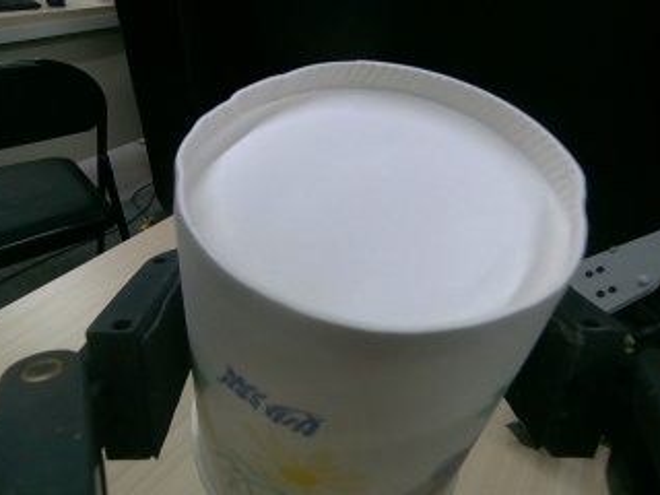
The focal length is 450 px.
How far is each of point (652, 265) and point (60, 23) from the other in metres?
1.639

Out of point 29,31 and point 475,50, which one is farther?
point 29,31

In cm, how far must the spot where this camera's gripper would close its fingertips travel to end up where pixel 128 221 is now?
166.4

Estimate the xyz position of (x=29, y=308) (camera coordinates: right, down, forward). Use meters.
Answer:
(-0.294, 0.060, 0.412)

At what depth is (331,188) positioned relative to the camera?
2.67 inches

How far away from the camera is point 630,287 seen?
298mm

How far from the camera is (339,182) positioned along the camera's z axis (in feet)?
0.226

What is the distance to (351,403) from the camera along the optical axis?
5.9cm

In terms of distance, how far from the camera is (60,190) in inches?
40.20

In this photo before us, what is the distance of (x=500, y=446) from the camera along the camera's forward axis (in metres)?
0.347

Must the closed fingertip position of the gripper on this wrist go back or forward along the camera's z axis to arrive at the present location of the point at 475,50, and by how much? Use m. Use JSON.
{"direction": "forward", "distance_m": 0.465}

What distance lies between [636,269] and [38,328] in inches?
18.91

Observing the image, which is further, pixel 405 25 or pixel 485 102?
pixel 405 25

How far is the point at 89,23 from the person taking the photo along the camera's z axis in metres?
1.400

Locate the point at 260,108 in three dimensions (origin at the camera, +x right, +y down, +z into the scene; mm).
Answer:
(-12, -25, 78)

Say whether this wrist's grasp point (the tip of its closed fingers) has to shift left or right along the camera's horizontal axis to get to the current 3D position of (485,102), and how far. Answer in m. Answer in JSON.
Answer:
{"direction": "right", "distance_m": 0.028}

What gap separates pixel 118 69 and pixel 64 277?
1.404 metres

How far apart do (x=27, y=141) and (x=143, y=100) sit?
600 mm

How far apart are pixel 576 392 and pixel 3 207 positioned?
1176 mm

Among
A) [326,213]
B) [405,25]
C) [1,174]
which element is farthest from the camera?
[1,174]

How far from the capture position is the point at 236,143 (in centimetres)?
7.2

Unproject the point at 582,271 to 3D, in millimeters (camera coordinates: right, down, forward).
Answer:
(175, 17, 328)

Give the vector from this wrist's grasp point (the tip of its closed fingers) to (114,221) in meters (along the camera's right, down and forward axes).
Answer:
(-0.514, -0.069, 0.911)

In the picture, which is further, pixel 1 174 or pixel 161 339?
pixel 1 174

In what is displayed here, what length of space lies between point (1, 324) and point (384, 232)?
461mm

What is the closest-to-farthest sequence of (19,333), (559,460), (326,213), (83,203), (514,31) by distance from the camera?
(326,213) → (559,460) → (19,333) → (514,31) → (83,203)

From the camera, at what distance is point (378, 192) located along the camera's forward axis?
6.8cm
